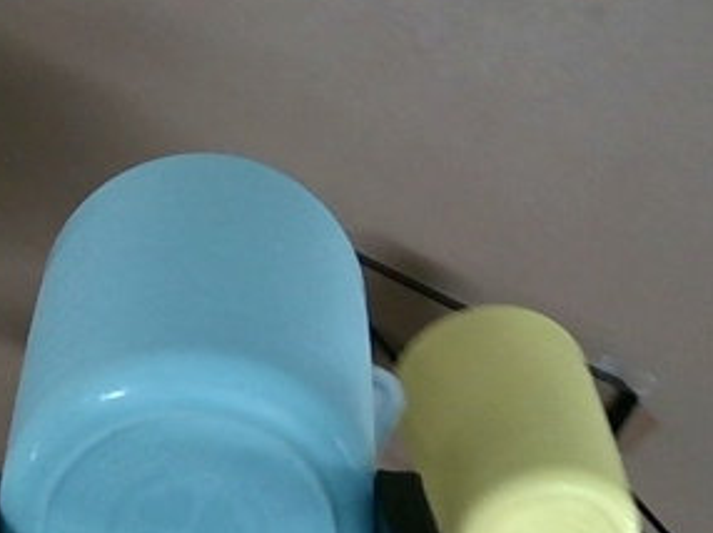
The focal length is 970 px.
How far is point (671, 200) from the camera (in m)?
0.45
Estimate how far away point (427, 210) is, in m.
0.43
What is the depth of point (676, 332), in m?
0.46
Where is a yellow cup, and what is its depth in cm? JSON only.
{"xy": [502, 427], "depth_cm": 32.0}
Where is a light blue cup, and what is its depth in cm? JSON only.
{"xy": [185, 484], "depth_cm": 14.2}
